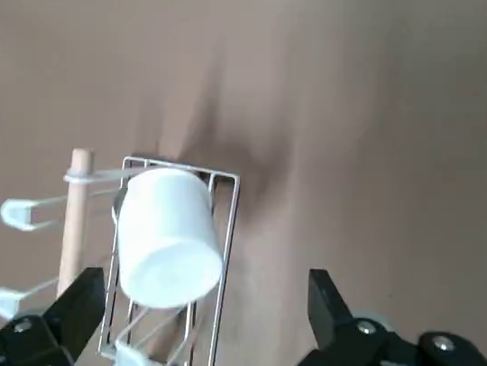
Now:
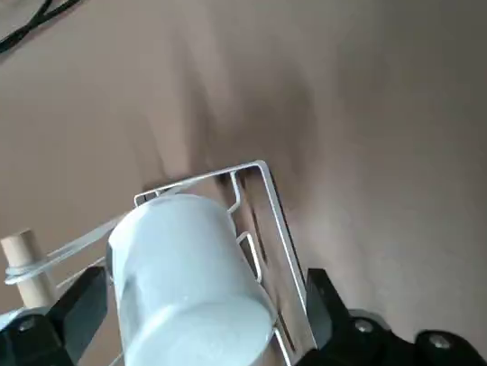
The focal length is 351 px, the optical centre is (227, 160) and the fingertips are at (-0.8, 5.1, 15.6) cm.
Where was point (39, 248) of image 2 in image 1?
[93, 166]
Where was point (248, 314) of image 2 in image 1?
[210, 260]
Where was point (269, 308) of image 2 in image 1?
[223, 263]
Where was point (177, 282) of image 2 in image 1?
[173, 225]
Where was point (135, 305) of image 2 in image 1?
[143, 230]
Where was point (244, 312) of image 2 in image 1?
[208, 258]
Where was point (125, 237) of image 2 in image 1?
[145, 184]
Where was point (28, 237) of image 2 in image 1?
[92, 156]
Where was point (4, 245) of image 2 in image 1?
[73, 153]
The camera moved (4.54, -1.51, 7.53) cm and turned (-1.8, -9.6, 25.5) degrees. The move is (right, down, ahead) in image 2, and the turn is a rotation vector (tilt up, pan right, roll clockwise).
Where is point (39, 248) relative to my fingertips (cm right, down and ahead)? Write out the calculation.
In image 1: (93, 166)
Lens distortion: small
Without the rotation = (93, 166) rotated by (1.8, 9.6, -25.5) degrees = (168, 197)
Shift in x = 168 - 39 = 129 px
Pixels from centre = 168 - 227 = -59 px
Depth = (focal length × move right - pixels from centre × move ahead) / shift = (351 × 4.54 - (-59) × 7.53) / 129 = (1593.54 - (-444.27)) / 129 = 2037.81 / 129 = 15.8 cm
Right of the camera = (x - centre x) × depth / focal length = (39 - 227) × 15.8 / 351 = -8.5 cm
Down from the camera = (y - centre y) × depth / focal length = (248 - 160) × 15.8 / 351 = 4.0 cm
Offset = (right, down, depth) - fingertips = (-8.5, 4.0, 15.8) - (-0.8, 5.1, 15.6) = (-7.7, -1.1, 0.2) cm
Would closing now pinch that exact spot? no
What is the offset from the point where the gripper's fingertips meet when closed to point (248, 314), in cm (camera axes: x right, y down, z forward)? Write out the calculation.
In image 1: (210, 260)
Lens distortion: small
Without the rotation = (210, 260) rotated by (1.8, 9.6, -25.5) degrees = (310, 235)
Shift in y = 235 - 314 = -79 px
Pixels from centre = 235 - 160 = 75 px
Depth = (focal length × move down - pixels from centre × move ahead) / shift = (351 × (-1.51) - 75 × 7.53) / (-79) = (-530.01 - 564.75) / (-79) = -1094.76 / (-79) = 13.9 cm
Right of the camera = (x - centre x) × depth / focal length = (248 - 227) × 13.9 / 351 = 0.8 cm
Down from the camera = (y - centre y) × depth / focal length = (314 - 160) × 13.9 / 351 = 6.1 cm
Offset = (right, down, depth) - fingertips = (0.8, 6.1, 13.9) - (-0.8, 5.1, 15.6) = (1.6, 1.0, -1.7) cm
Would closing now pinch that exact spot? yes
